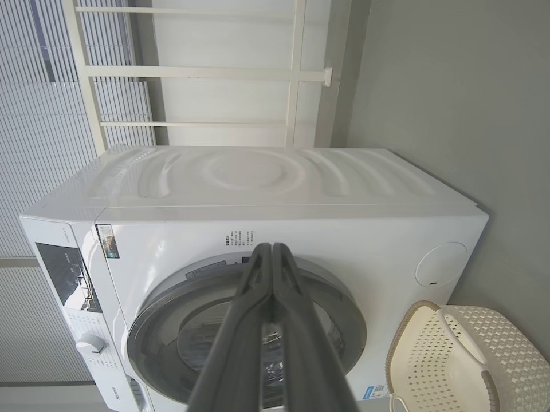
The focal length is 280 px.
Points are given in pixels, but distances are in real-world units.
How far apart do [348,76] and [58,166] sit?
126.9 centimetres

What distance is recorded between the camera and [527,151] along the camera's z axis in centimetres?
43.3

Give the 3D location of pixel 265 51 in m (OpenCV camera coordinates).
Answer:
(-0.037, -0.575, 1.040)

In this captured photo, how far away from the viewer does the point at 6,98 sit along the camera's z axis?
1052 millimetres

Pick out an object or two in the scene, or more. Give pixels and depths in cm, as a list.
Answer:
- cream basket (522, 355): 38.5 cm
- white rack (219, 75): 102.2 cm
- washing machine (299, 229): 43.9 cm

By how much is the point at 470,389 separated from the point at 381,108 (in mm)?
746

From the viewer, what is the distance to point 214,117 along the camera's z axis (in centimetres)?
111.9

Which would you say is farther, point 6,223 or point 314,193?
point 6,223

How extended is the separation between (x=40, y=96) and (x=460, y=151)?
145.0 cm

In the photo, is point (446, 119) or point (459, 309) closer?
point (459, 309)

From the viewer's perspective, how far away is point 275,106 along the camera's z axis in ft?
3.68

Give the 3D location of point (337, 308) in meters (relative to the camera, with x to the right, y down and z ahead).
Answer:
(0.099, 0.165, 0.458)

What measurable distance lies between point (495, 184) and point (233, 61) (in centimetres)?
92.1

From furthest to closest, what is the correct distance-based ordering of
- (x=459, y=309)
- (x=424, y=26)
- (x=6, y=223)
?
1. (x=6, y=223)
2. (x=424, y=26)
3. (x=459, y=309)

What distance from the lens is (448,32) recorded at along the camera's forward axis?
1.923 ft

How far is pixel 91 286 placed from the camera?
18.16 inches

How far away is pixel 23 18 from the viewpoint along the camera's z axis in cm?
94.3

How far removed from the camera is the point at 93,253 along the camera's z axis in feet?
1.41
